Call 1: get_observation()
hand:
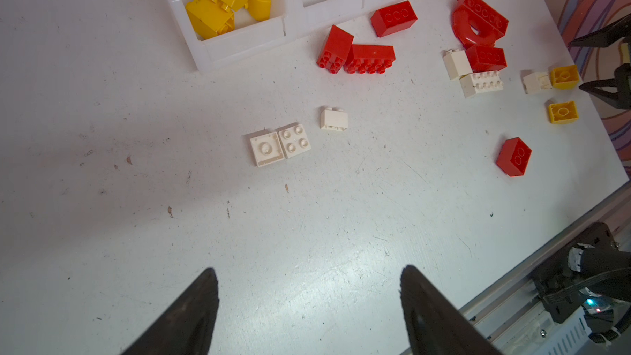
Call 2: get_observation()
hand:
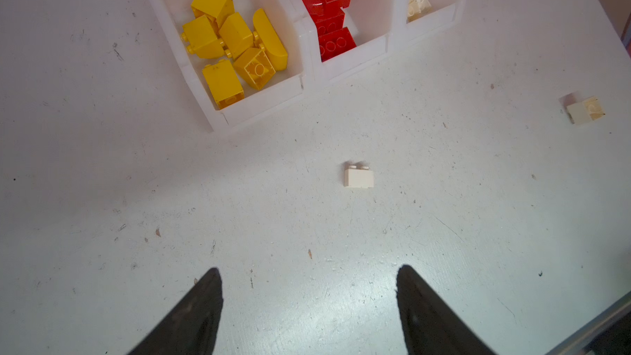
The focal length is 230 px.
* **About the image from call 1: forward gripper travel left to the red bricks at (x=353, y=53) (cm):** 26.0
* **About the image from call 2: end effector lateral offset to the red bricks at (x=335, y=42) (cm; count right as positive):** 4.1
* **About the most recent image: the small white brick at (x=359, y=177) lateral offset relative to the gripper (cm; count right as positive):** 6.5
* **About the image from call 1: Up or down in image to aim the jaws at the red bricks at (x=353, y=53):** up
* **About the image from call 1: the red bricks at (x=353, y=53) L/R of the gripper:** right
